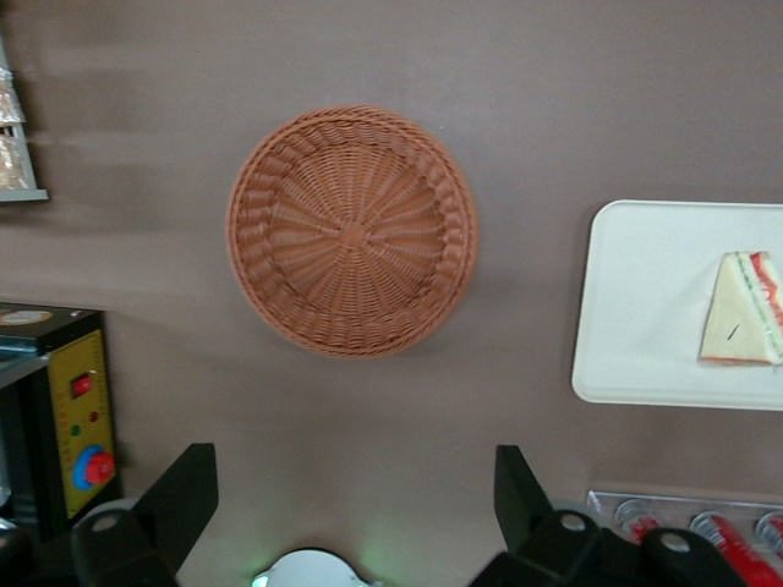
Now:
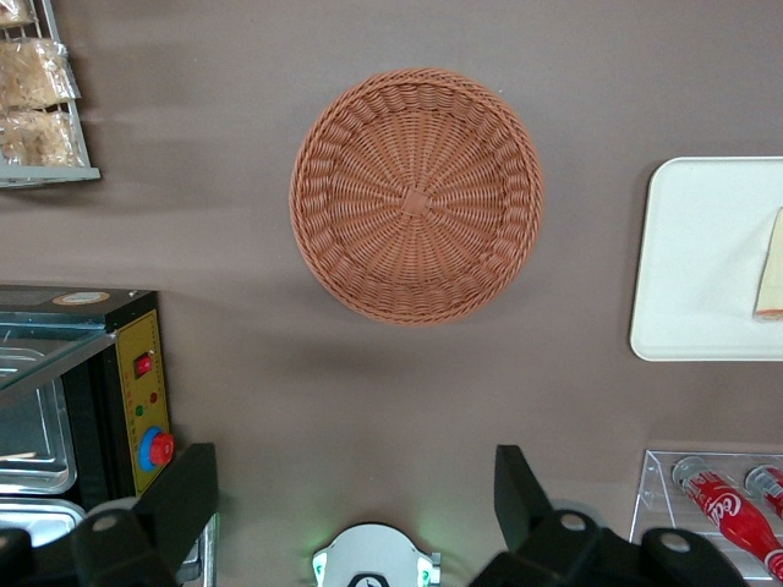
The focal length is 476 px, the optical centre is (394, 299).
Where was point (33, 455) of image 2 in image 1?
out of view
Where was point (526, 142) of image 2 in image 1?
[459, 182]
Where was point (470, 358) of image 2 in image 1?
[411, 391]
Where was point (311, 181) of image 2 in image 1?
[248, 211]
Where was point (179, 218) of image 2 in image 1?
[125, 241]
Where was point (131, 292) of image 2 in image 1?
[74, 313]
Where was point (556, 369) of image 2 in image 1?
[497, 406]
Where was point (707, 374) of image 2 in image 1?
[652, 418]
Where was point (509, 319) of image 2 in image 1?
[450, 354]
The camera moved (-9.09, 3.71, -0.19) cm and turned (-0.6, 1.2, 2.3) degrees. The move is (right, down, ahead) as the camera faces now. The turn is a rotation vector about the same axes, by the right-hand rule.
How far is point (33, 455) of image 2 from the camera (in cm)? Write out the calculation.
Same point in image 1: out of view, so can't triangulate
Depth ≈ 59.7 cm
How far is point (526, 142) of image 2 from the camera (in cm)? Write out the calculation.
Same point in image 1: (459, 182)
Lens distortion: small
Without the rotation = (459, 182) rotated by (0.6, -1.2, -2.3) degrees = (444, 175)
Parallax in x = 444 - 526 = -82 px
Pixels from centre = 444 - 394 = 50 px
Depth = (focal length · move right - pixels from centre · move ahead) / parallax = (476 · (-9.09) - 50 · (-0.19)) / (-82) = (-4326.84 - (-9.5)) / (-82) = -4317.34 / (-82) = 52.7 cm
